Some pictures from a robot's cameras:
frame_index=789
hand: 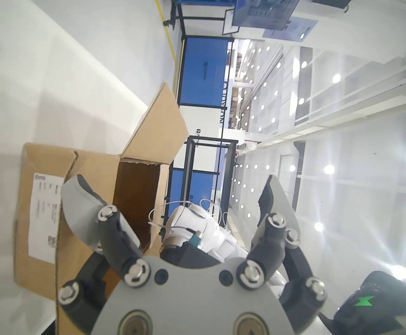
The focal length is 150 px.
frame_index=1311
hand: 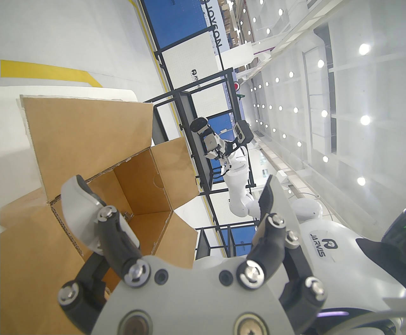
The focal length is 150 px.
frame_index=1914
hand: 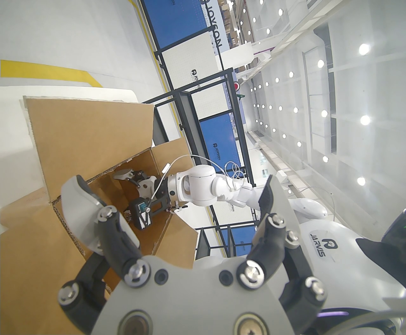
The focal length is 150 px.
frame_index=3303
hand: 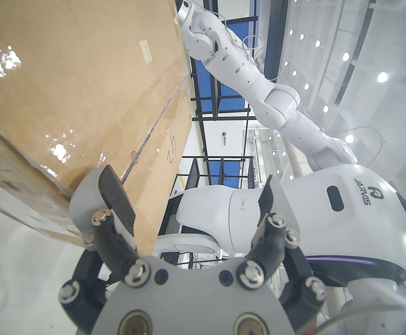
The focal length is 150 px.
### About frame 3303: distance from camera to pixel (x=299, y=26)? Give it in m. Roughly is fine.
4.1

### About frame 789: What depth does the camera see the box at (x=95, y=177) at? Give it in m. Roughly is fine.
0.2

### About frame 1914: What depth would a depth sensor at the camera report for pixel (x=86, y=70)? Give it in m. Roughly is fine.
1.2

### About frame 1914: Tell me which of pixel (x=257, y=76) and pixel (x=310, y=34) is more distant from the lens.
pixel (x=257, y=76)

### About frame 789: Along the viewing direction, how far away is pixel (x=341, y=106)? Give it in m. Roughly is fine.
3.1

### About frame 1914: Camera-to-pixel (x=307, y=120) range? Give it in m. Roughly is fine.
4.5

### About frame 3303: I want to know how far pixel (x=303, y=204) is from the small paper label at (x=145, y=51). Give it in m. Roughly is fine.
0.4

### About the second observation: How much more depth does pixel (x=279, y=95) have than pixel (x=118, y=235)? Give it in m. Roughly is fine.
5.2

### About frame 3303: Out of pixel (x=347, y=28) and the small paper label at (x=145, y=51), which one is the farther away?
pixel (x=347, y=28)

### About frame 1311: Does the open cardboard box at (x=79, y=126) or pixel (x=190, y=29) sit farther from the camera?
pixel (x=190, y=29)

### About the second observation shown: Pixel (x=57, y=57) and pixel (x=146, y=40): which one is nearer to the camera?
pixel (x=57, y=57)

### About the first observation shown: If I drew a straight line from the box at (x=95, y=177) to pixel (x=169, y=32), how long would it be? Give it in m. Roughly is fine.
3.2

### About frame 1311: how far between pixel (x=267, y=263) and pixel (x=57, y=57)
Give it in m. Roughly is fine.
1.6

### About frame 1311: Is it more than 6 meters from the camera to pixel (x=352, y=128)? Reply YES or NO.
NO

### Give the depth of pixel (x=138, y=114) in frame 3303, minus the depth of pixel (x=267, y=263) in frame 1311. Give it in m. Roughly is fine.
0.1

